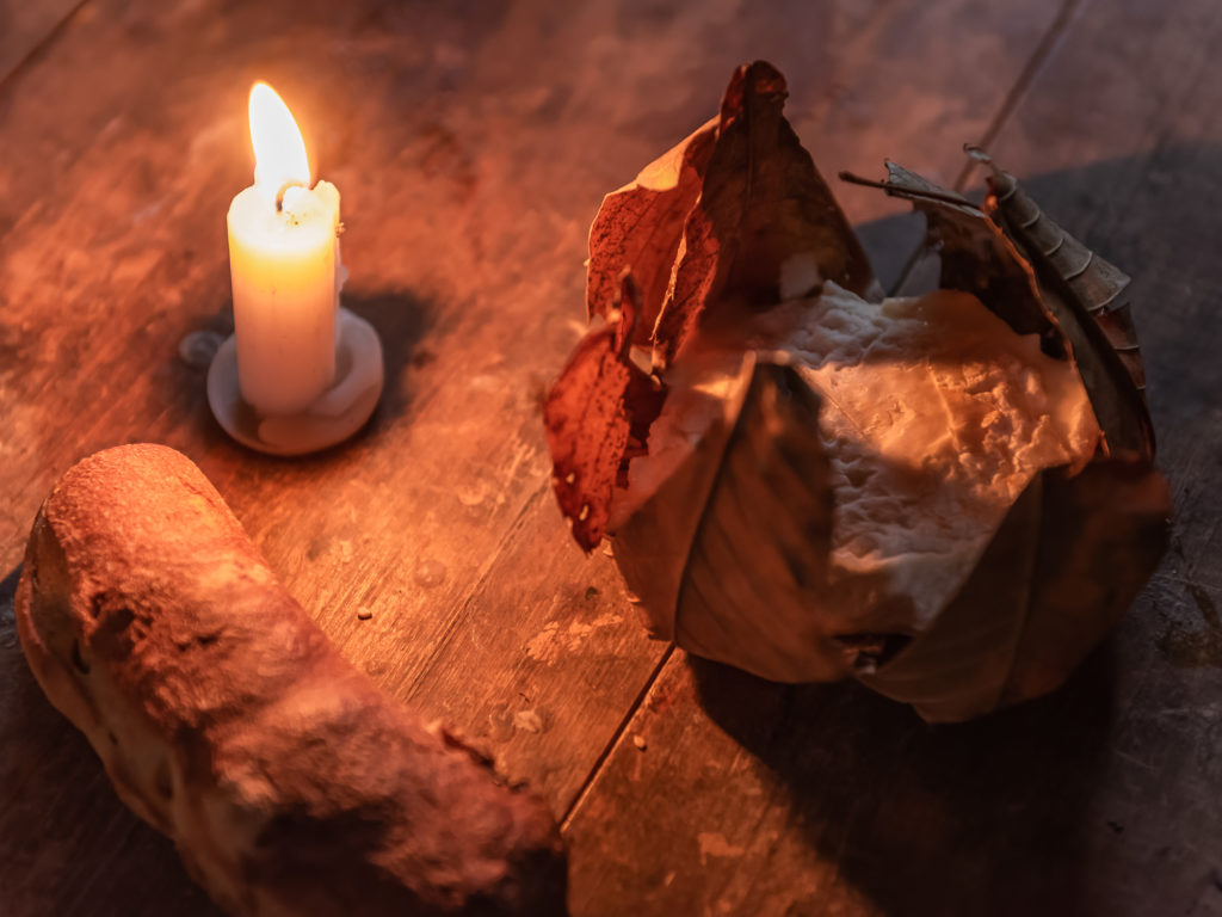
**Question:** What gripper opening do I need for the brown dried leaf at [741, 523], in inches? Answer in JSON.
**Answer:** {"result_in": 1.5}

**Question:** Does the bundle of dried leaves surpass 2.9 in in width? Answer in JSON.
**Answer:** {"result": true}

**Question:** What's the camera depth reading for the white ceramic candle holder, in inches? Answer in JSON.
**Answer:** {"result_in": 16.1}

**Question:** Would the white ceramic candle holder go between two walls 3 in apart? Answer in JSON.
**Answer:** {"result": true}

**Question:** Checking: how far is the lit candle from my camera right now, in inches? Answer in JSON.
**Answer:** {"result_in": 14.7}

